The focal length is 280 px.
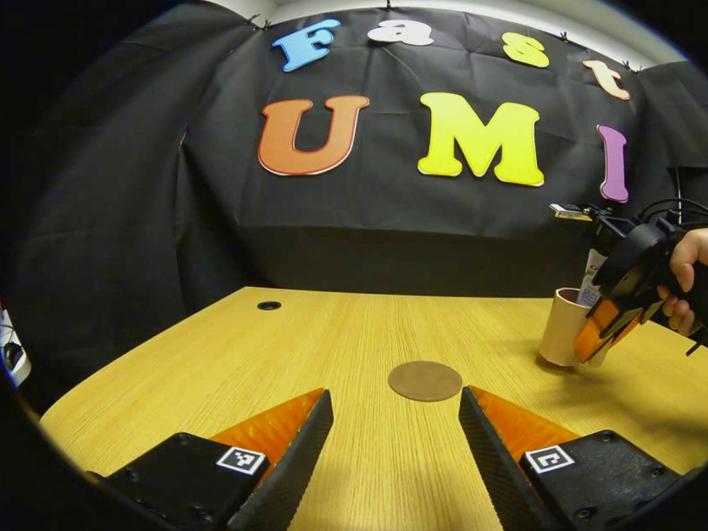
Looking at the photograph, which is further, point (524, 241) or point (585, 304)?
point (524, 241)

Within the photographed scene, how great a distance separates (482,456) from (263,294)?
2.016ft

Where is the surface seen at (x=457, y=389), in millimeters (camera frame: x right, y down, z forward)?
(112, 158, 258)

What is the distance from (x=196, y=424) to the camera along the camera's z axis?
7.24 inches

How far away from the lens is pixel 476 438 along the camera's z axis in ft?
0.300

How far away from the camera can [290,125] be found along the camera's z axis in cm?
62.7

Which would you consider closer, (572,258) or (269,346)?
(269,346)

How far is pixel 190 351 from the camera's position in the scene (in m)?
0.322

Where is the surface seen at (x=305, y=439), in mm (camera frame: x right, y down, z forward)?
(-24, 81, 91)

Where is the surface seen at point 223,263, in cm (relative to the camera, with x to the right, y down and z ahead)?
(-36.1, -1.1, 68.3)

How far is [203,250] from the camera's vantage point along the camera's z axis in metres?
0.661

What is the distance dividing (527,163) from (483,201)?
187mm

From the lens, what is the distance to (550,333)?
0.272 metres

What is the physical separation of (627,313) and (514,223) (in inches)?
19.25

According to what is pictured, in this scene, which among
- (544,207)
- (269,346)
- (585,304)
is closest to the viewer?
(585,304)

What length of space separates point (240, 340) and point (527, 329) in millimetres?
491

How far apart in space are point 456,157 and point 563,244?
1.291 feet

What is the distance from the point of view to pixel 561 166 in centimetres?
53.8

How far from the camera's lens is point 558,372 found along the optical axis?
0.256m

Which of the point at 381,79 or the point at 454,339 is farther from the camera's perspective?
the point at 381,79

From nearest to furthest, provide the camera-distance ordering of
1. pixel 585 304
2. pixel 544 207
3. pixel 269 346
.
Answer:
pixel 585 304, pixel 269 346, pixel 544 207

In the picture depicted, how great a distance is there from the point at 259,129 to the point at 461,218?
60.6cm

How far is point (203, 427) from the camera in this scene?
183 millimetres
